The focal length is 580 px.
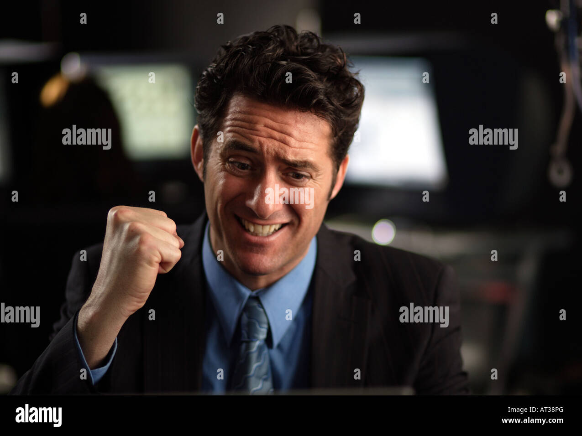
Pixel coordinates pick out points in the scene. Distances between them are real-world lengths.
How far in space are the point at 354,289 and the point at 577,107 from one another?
64 centimetres

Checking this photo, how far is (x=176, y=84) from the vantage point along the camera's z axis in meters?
2.74

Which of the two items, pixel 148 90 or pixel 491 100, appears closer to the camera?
pixel 491 100

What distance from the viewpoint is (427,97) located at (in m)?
2.14

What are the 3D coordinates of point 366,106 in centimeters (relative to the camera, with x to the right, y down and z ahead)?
(27, -40, 208)

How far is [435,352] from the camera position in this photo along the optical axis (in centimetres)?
75

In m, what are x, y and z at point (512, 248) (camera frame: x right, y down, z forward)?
(0.73, 0.10, 1.93)

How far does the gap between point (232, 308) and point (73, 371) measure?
19cm

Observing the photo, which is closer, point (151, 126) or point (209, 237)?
point (209, 237)

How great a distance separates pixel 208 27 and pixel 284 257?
1369 millimetres

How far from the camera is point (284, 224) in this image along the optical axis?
0.68 meters

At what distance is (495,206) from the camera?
75.6 inches

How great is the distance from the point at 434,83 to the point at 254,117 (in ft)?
5.29

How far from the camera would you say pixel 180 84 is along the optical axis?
2.74 m

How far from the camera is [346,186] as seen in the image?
2.33 meters

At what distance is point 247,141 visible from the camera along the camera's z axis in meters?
0.64

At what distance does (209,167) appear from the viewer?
665 millimetres

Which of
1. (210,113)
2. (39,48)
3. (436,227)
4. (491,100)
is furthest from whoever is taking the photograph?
(39,48)

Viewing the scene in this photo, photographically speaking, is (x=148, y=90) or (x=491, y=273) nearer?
(x=491, y=273)

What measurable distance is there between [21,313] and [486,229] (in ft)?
5.28

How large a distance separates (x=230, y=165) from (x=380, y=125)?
1653 millimetres

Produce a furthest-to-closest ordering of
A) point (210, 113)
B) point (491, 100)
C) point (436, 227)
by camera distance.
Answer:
point (436, 227) > point (491, 100) > point (210, 113)

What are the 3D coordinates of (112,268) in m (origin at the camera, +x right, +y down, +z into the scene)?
(-0.19, 0.05, 0.61)
